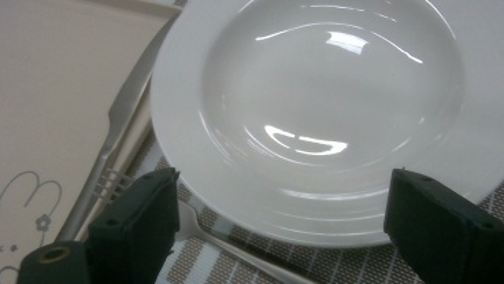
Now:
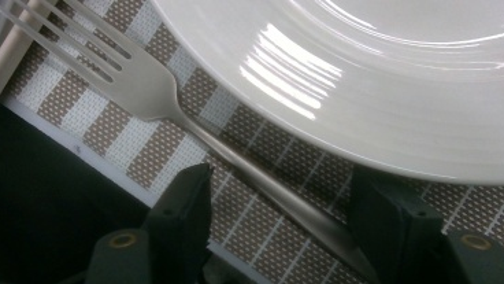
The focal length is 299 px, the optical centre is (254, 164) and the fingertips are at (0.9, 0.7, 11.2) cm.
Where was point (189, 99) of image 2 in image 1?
[204, 221]
